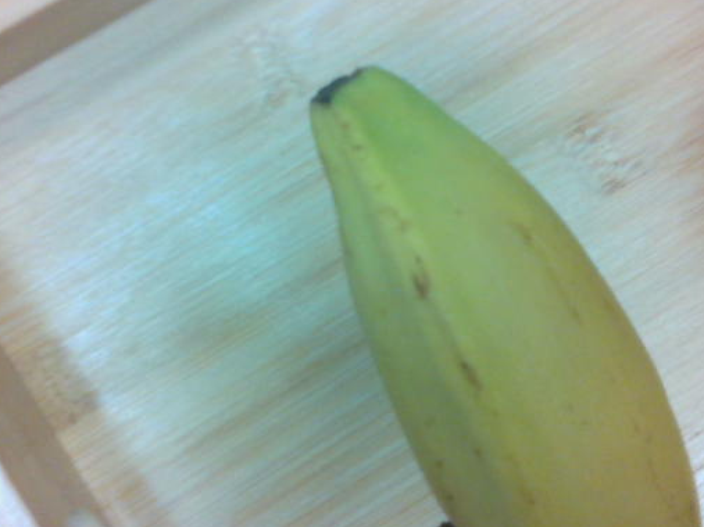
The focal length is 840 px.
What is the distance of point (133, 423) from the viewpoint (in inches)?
8.03

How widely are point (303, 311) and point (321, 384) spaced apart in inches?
0.73

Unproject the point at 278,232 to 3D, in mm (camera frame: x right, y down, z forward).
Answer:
(-18, -8, 206)

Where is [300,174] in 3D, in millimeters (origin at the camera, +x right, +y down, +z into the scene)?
(-13, -22, 206)

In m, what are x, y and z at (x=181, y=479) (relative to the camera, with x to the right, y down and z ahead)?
(-0.041, 0.052, 0.205)

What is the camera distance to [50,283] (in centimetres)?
20.3

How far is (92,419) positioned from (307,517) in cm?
5.7

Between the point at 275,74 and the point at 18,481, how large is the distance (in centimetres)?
10.8

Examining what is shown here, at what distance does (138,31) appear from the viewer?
0.203 meters

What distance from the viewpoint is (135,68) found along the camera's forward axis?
0.203m

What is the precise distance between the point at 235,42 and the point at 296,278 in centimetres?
6.0

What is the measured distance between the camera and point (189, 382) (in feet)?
0.672

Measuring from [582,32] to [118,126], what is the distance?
0.116 m

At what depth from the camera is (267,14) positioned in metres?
0.205

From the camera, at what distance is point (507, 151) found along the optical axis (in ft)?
0.681

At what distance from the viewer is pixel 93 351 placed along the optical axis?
8.01 inches

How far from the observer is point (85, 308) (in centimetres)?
20.3
